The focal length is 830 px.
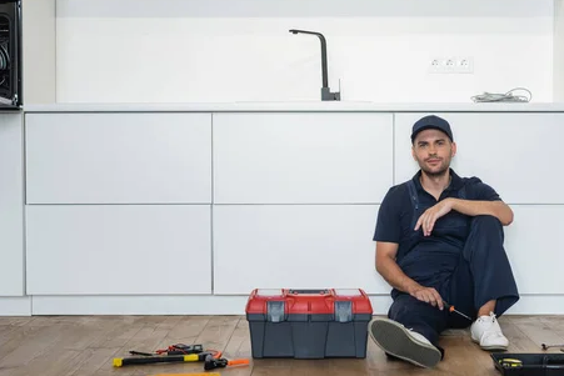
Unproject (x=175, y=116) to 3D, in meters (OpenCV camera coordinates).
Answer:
(-0.47, -0.32, 3.74)

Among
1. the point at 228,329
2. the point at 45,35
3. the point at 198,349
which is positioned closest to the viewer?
the point at 198,349

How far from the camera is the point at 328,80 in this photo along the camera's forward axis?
4.33 metres

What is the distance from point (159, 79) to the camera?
4.38 metres

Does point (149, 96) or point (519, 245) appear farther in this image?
point (149, 96)

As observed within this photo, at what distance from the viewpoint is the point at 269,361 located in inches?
111

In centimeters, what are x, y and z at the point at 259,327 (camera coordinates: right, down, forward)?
(-8, 48, 285)

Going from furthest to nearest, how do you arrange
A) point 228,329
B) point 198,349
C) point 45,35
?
point 45,35, point 228,329, point 198,349

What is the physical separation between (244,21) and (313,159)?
1031mm

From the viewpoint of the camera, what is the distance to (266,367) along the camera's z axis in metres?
2.74

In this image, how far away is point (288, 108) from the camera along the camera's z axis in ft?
12.1

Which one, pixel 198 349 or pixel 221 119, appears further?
pixel 221 119

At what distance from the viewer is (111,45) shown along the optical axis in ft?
14.4

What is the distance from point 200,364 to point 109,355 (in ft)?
1.23

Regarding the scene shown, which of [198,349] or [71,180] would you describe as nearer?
[198,349]

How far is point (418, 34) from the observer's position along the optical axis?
4.31m

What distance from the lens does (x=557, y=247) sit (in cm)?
368

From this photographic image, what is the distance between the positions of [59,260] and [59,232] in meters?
0.12

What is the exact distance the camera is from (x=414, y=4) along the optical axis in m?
4.31

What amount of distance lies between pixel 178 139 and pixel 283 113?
48 cm

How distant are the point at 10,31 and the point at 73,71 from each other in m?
0.63

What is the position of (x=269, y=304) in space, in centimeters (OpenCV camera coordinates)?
(-4, 40, 285)

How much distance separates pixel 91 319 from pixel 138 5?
168cm
